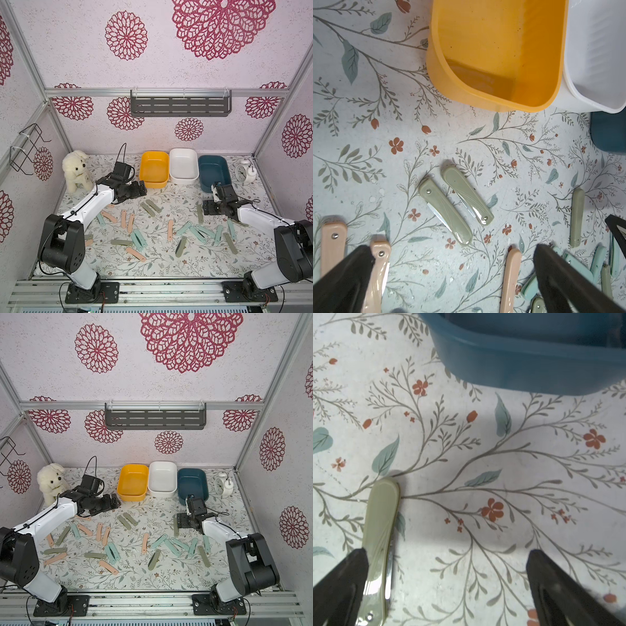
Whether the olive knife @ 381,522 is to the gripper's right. no
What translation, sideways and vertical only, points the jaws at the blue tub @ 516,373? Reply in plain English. Translate 4.2cm to the right and 7.7cm up.
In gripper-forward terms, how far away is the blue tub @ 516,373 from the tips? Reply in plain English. Approx. 6.5cm.
